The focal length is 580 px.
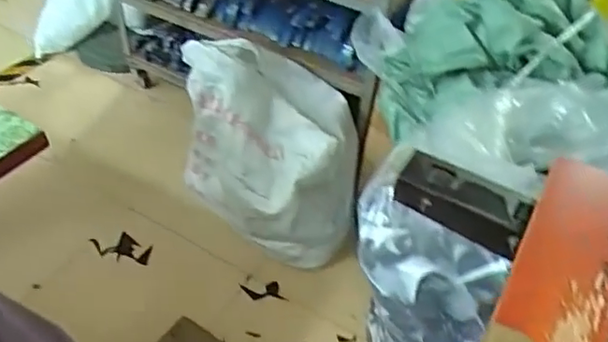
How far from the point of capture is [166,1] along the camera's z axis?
184.2 centimetres

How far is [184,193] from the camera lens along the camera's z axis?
180.1cm

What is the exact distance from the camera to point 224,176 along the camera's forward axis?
1.709m

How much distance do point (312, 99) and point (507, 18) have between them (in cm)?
64.2

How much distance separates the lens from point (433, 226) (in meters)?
1.000

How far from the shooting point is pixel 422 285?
3.126 ft

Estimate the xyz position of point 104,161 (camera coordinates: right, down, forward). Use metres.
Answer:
(-0.671, -0.033, 1.961)

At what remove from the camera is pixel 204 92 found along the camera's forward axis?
1.599 metres

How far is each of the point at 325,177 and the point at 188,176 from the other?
42.3 cm

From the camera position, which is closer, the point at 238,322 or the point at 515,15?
the point at 515,15

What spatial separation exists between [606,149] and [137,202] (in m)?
1.378

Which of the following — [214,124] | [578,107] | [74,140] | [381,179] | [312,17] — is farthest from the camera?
[74,140]

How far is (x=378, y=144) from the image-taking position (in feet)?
5.565

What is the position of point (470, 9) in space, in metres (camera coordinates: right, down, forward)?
(0.370, -0.359, 1.299)

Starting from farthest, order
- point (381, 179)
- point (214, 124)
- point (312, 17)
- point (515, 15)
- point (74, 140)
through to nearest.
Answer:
point (74, 140) > point (312, 17) > point (214, 124) > point (515, 15) > point (381, 179)

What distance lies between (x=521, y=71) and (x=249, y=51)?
2.615ft

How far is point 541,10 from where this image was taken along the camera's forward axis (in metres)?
1.260

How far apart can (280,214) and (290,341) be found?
35.6cm

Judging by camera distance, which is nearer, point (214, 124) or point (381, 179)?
point (381, 179)

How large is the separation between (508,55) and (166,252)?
1.101 metres

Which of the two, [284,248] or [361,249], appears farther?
[284,248]

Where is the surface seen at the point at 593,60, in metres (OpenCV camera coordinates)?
(0.617, -0.236, 1.243)

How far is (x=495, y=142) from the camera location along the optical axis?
95.2 centimetres
